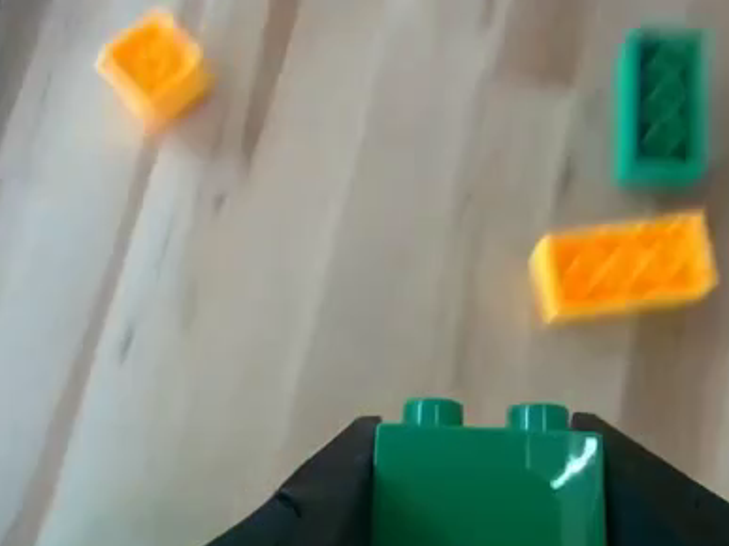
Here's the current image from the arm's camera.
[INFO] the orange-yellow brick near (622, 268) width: 0.036 meters.
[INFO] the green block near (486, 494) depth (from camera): 0.085 meters.
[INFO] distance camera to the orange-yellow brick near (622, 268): 0.246 meters.
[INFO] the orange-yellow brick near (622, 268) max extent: 0.071 meters.
